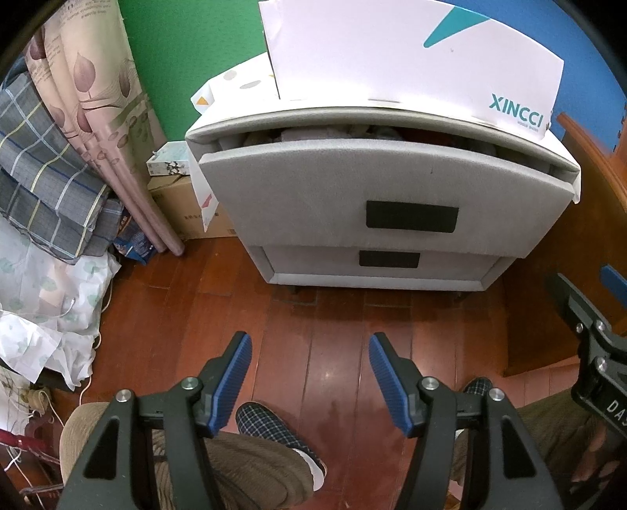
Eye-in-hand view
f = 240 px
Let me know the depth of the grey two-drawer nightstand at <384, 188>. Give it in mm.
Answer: 234
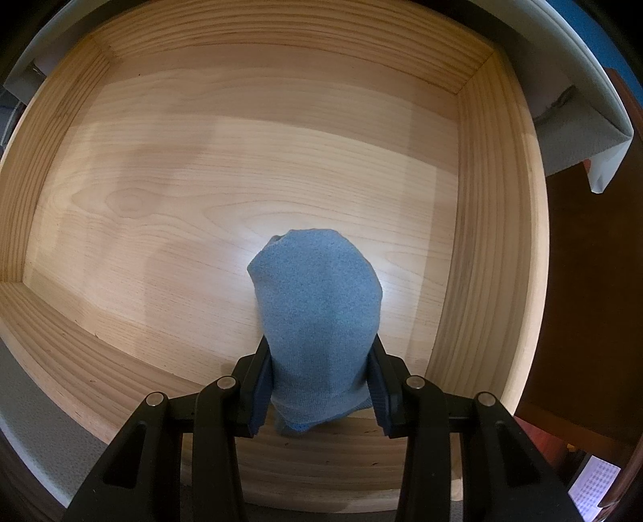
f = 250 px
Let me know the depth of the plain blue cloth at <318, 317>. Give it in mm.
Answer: 88
